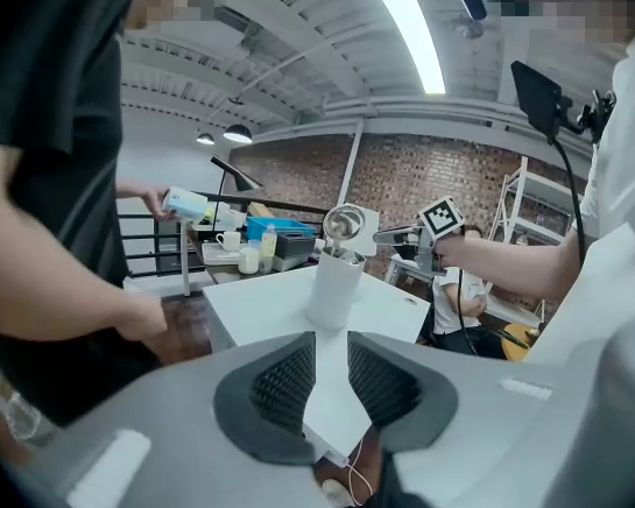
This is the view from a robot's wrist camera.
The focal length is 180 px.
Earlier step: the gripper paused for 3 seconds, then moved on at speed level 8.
how far away is the point at column 248, row 118 from the camera in this shot
Use a full sentence.
The distance between the lens and the point at column 248, row 118 is 4.22 m.

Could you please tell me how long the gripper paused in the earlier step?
The gripper paused for 3 seconds.

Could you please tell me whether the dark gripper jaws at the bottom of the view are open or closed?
They are open.

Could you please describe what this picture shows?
A gripper's view of a room with a brick wall, where a person holds a device with a black-and-white square marker near a tall white container on a white table, while another person in dark clothing stands to the left.

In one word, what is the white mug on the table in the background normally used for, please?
Drinking

